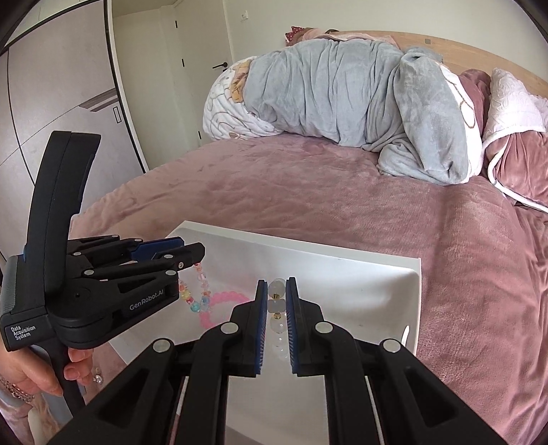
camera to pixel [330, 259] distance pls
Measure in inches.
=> approx. 7.4 inches
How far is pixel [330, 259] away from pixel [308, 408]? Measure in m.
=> approx. 0.152 metres
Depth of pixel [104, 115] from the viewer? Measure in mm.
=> approx. 1148 millimetres
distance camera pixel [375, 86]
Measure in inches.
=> approx. 20.5 inches
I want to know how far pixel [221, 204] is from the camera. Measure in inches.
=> approx. 19.9 inches
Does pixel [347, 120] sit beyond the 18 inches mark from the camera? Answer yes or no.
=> yes
